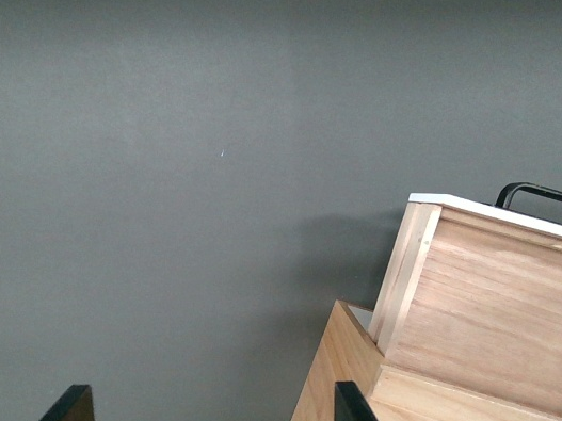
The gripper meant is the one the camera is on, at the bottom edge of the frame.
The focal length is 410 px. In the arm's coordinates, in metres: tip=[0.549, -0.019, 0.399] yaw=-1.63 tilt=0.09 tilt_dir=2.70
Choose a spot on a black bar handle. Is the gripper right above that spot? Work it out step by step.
Black bar handle: at (510, 190)
Going straight down, the gripper lands at: (244, 248)
Offset right in the image ≈ 0.266 m
Offset up in the image ≈ 0.078 m
Image right, in the arm's axes = (cos(yaw), sin(yaw)) = (cos(-1.63), sin(-1.63)) = (-0.059, -0.998)
Image up, in the arm's axes = (-sin(yaw), cos(yaw)) = (0.998, -0.059)
Move = offset right × image right + offset up × image up = 0.266 × (-0.059, -0.998) + 0.078 × (0.998, -0.059) = (0.062, -0.270) m
Target = tip + move = (0.549, -0.019) + (0.062, -0.270) = (0.611, -0.289) m
Length of the move = √(0.062² + (-0.270)²) = 0.277 m
Lined up (within 0.02 m)? 0.277 ≥ 0.02, so no
